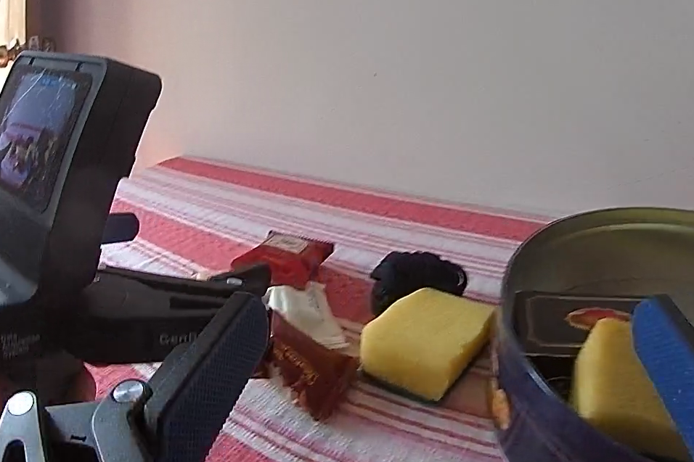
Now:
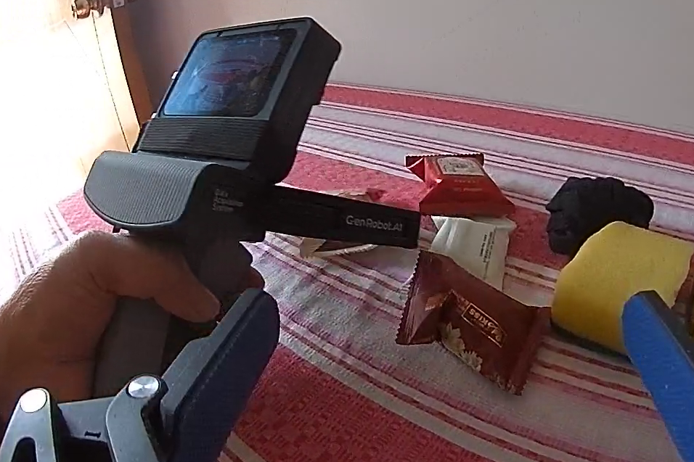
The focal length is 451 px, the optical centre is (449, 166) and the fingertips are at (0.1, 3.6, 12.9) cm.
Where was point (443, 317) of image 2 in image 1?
[267, 357]
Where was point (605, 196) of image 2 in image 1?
[418, 267]
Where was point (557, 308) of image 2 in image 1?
[364, 357]
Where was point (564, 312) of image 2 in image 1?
[369, 360]
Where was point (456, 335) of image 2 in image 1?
[276, 372]
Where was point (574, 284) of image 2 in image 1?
[377, 338]
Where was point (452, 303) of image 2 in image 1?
[275, 347]
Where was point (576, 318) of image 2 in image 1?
[379, 366]
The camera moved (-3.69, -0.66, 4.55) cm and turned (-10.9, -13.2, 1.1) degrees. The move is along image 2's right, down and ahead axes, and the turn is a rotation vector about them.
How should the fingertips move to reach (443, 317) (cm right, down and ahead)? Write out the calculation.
Same point in image 1: (267, 357)
Lens distortion: too large to triangulate
Depth ≈ 18.8 cm
Right of the camera ≈ -0.2 cm
Down from the camera ≈ 6.6 cm
From the fingertips = (right, down, depth) - fingertips = (-0.2, 6.6, 18.8) - (0.1, 3.6, 12.9) = (-0.3, 3.0, 5.9) cm
Between the fingers? no
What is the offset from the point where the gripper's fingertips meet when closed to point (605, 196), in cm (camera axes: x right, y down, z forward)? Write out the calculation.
Same point in image 1: (418, 267)
Lens distortion: too large to triangulate
Depth ≈ 24.8 cm
Right of the camera ≈ 9.0 cm
Down from the camera ≈ 1.7 cm
From the fingertips = (right, down, depth) - fingertips = (9.0, 1.7, 24.8) - (0.1, 3.6, 12.9) = (8.9, -1.9, 11.9) cm
Between the fingers? no
